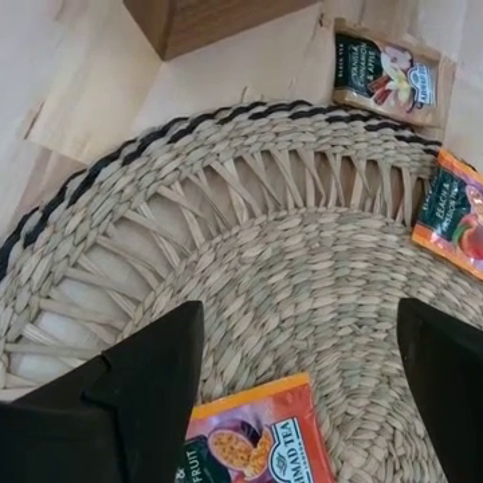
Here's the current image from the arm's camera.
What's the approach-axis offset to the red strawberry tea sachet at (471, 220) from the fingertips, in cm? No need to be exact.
15 centimetres.
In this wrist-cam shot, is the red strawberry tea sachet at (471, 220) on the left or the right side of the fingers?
Right.
